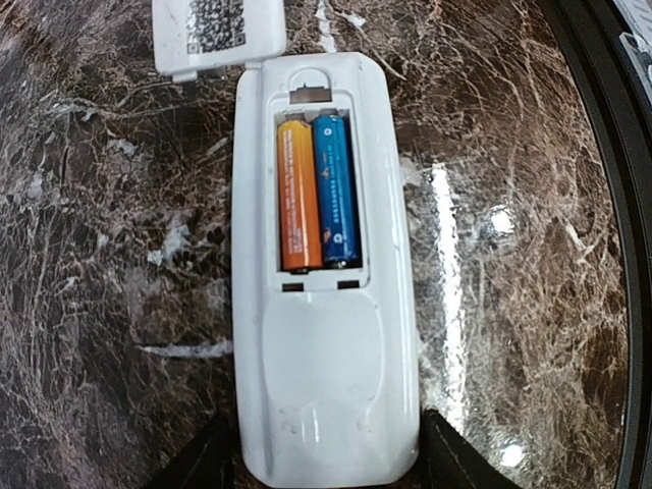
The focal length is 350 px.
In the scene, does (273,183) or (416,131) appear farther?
(416,131)

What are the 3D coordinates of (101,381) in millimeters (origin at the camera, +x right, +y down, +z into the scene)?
(-76, 48, 101)

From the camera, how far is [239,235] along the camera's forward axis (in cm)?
9.0

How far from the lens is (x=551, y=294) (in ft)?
0.331

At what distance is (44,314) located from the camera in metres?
0.106

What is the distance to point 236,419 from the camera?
95 mm

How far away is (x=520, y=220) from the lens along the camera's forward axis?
0.107 metres

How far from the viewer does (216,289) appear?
10.6cm

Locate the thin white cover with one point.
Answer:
(214, 36)

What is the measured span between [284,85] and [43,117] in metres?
0.127

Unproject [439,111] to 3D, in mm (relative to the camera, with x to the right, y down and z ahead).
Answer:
(45, -49, 116)

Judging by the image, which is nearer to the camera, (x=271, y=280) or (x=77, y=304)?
(x=271, y=280)

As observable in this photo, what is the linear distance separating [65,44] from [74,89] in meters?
0.045

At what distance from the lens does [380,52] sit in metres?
0.122

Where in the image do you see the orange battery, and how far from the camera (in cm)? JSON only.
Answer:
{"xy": [299, 194], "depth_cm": 8.9}

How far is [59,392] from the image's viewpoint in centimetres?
10.0

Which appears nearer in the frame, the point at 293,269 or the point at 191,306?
the point at 293,269

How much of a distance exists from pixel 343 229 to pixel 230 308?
0.146ft
